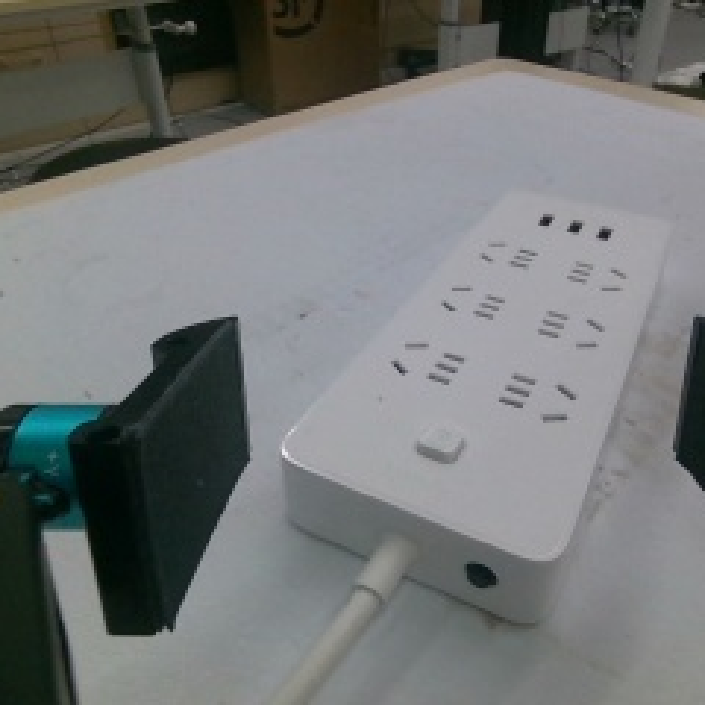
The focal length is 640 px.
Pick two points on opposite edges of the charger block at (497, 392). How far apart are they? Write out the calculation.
Physical size: about 8.3 cm
Edges: (365, 351), (606, 427)
Size in pixels = sqrt((606 - 365)^2 + (427 - 351)^2) = 253 px
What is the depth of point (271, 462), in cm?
22.1
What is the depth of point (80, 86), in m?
1.622
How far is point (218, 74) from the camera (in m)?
2.474
